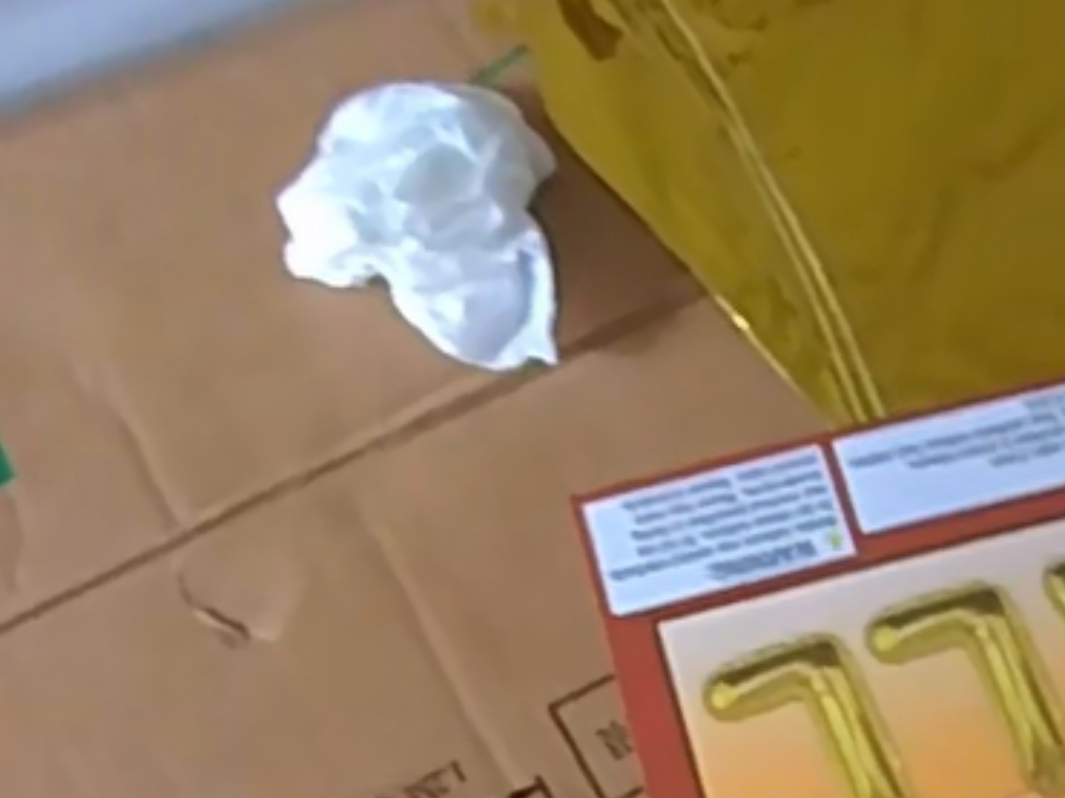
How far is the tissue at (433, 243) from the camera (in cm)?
39.4
